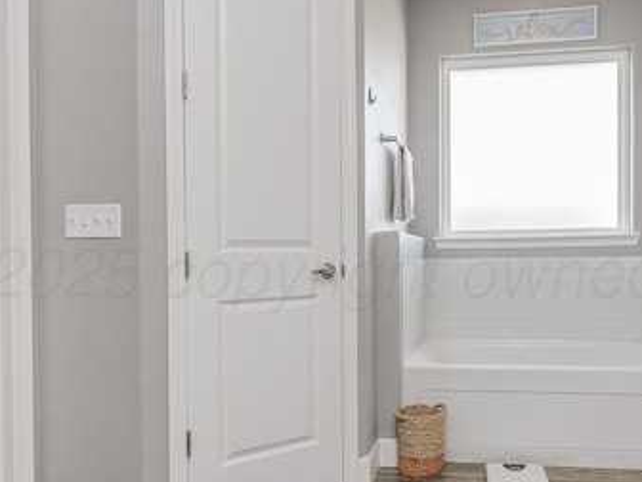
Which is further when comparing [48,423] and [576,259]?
[576,259]

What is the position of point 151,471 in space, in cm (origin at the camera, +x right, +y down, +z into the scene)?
(-53, 74, 203)

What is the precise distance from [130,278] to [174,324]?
0.65 ft

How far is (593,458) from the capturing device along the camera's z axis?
2.54 m

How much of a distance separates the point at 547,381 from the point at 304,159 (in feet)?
4.77

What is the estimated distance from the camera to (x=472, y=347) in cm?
356

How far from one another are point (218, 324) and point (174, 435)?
39 cm

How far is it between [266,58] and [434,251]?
1914mm

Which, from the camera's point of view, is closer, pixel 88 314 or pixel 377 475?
pixel 88 314

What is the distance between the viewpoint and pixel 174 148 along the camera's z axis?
2100mm

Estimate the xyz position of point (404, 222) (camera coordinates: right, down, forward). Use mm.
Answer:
(488, -101, 3483)

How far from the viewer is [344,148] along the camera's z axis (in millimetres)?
2462

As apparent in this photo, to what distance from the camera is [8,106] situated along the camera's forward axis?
81.2 inches

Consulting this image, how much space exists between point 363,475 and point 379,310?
0.72m

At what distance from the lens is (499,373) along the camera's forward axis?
106 inches

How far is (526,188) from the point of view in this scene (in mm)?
3765

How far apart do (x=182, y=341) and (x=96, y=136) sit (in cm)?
70

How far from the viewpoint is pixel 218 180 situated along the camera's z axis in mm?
2207

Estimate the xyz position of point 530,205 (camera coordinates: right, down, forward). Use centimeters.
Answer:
(134, -23, 375)

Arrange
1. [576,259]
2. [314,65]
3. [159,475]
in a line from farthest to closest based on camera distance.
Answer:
[576,259] > [314,65] > [159,475]

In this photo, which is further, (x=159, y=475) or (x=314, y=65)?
(x=314, y=65)

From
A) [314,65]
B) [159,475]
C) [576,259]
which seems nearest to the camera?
[159,475]

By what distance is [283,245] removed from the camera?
2.34 meters
